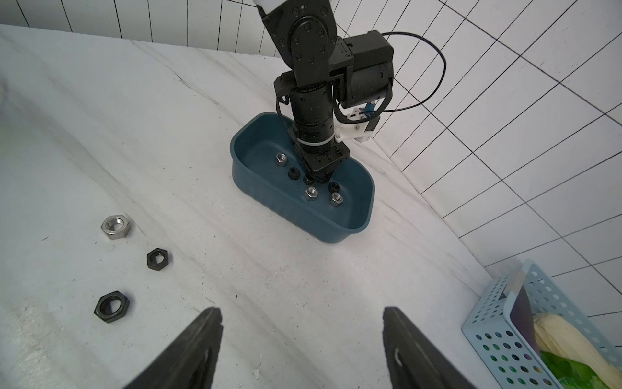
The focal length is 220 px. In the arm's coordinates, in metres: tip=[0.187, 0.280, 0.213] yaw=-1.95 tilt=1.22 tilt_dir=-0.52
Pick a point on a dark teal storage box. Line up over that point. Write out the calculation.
Dark teal storage box: at (303, 219)
Where the gripper would land: (235, 367)
Error right in the picture ≈ 0.063 m
Error up in the picture ≈ 0.175 m
Picture right, in the arm's axes = (cos(yaw), sin(yaw)) = (cos(-1.95), sin(-1.95)) = (-0.370, -0.929)
Picture up, in the arm's axes = (-sin(yaw), cos(yaw)) = (0.929, -0.370)
Move = error right × picture right + error up × picture up = 0.063 × (-0.370, -0.929) + 0.175 × (0.929, -0.370) = (0.139, -0.123) m
Goal = tip + move = (0.187, 0.280) + (0.139, -0.123) = (0.326, 0.157) m
Distance to move = √(0.139² + (-0.123)²) = 0.186 m
Lined up already (within 0.02 m)? 0.186 ≥ 0.02, so no
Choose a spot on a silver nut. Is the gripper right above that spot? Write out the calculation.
Silver nut: at (116, 227)
Where the gripper would land: (235, 367)
Error right in the picture ≈ -0.170 m
Error up in the picture ≈ 0.121 m
Picture right, in the arm's axes = (cos(yaw), sin(yaw)) = (cos(-1.95), sin(-1.95)) = (-0.370, -0.929)
Picture up, in the arm's axes = (-sin(yaw), cos(yaw)) = (0.929, -0.370)
Move = error right × picture right + error up × picture up = -0.170 × (-0.370, -0.929) + 0.121 × (0.929, -0.370) = (0.175, 0.113) m
Goal = tip + move = (0.187, 0.280) + (0.175, 0.113) = (0.362, 0.393) m
Distance to move = √(0.175² + 0.113²) = 0.208 m
Lined up (within 0.02 m)? 0.208 ≥ 0.02, so no
